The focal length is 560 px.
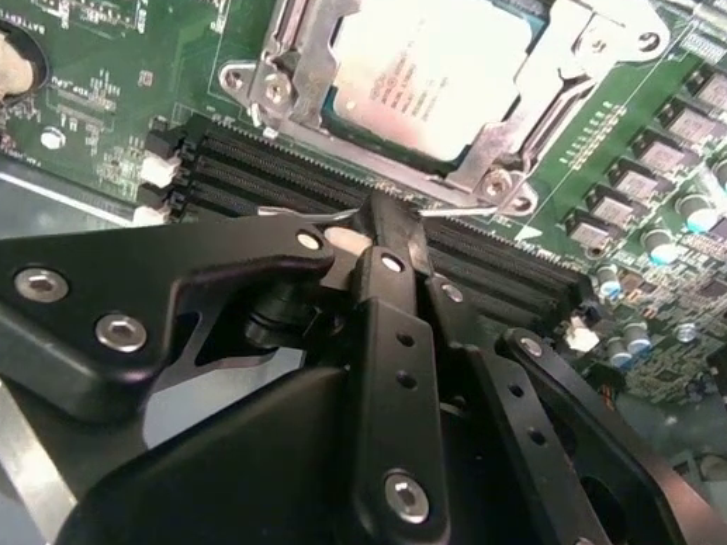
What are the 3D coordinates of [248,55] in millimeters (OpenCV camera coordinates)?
(-33, -62, 154)

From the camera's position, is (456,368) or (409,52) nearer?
(456,368)

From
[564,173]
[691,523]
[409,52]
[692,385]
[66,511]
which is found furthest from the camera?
[692,385]

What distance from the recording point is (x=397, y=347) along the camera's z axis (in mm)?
89

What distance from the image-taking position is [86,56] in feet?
0.524

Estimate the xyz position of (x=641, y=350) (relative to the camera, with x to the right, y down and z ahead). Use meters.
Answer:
(0.107, 0.030, 0.217)

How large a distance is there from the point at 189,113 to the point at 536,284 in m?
0.129

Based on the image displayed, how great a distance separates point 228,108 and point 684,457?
0.633 feet

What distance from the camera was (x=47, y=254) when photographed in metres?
0.074

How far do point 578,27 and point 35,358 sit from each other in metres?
0.134

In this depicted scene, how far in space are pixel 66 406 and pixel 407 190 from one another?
130mm

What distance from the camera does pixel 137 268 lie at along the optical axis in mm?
80

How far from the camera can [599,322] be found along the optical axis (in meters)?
0.183

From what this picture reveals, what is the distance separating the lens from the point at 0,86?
0.536ft

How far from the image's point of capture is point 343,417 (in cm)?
7.8

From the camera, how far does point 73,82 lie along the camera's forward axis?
0.545ft

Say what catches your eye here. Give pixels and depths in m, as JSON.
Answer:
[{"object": "cpu", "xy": [428, 52], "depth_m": 0.140}, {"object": "socket", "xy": [301, 47], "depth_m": 0.144}]

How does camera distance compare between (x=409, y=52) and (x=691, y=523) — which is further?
(x=409, y=52)
